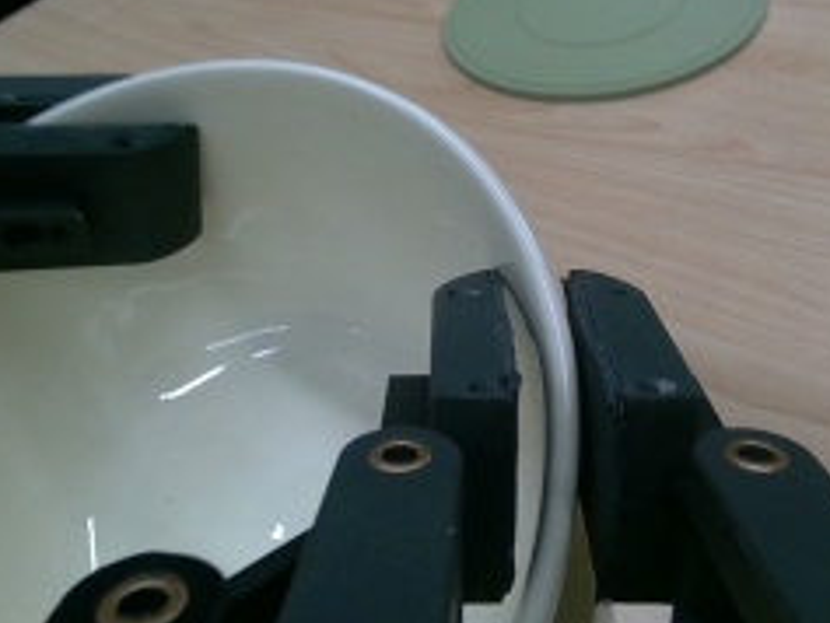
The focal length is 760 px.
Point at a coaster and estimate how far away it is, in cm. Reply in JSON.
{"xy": [611, 12], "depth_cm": 37.5}
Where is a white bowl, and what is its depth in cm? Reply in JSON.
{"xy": [26, 425], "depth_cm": 15.5}
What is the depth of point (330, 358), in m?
0.161
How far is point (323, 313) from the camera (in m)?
0.160
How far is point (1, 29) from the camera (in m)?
0.521
